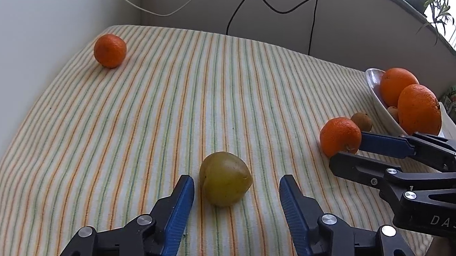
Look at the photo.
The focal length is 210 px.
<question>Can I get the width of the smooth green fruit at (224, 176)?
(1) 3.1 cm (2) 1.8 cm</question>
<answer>(1) 3.1 cm</answer>
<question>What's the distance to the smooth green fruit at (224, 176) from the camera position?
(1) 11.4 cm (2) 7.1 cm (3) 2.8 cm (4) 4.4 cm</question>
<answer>(1) 11.4 cm</answer>
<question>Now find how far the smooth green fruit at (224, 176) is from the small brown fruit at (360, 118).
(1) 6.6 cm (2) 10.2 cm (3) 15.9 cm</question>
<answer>(3) 15.9 cm</answer>
